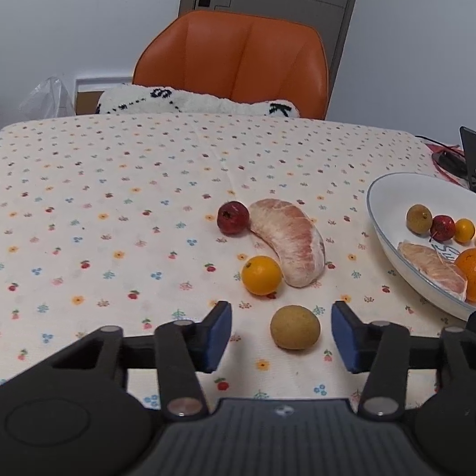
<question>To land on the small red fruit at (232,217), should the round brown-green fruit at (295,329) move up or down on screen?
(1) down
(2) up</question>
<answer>(2)</answer>
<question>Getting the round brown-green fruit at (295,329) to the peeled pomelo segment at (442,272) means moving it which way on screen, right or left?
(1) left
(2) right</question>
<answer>(2)</answer>
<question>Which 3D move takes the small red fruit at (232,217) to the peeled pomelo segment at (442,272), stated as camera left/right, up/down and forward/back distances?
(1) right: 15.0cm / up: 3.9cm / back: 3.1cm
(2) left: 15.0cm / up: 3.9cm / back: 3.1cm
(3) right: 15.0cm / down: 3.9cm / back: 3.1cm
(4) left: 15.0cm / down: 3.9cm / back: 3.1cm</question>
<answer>(3)</answer>
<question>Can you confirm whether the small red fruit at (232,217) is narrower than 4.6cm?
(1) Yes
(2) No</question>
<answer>(1)</answer>
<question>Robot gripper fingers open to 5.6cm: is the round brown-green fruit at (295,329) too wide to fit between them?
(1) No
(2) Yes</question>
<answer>(1)</answer>
